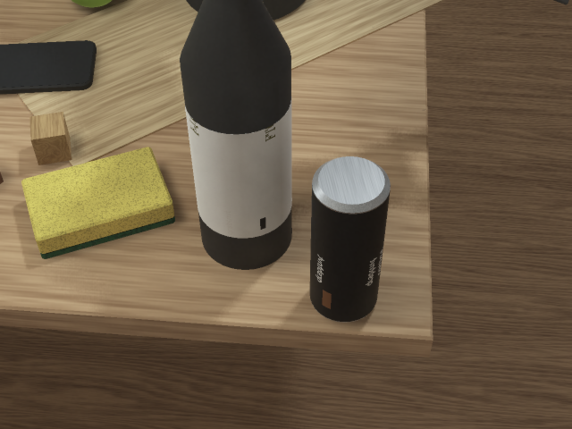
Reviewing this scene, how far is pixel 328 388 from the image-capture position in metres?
1.68

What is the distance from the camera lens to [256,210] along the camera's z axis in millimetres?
656

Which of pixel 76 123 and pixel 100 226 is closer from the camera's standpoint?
pixel 100 226

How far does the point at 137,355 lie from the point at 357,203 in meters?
1.25

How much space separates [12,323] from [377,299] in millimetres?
292

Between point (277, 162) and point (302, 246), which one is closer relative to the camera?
point (277, 162)

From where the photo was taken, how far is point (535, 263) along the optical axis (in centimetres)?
188.3

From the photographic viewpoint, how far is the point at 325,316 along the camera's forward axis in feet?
2.20

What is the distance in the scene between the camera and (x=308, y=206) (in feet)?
2.47

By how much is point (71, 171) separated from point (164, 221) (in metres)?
0.09

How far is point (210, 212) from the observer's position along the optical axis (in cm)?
66.9

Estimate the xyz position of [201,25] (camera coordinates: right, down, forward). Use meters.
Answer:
(-0.054, -0.121, 0.560)

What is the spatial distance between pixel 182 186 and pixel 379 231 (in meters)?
0.23

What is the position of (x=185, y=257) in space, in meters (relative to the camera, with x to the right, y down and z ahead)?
(-0.083, 0.036, 0.717)

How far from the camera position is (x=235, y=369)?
1.71m

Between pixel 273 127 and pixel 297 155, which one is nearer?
pixel 273 127

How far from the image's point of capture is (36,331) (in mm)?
1776
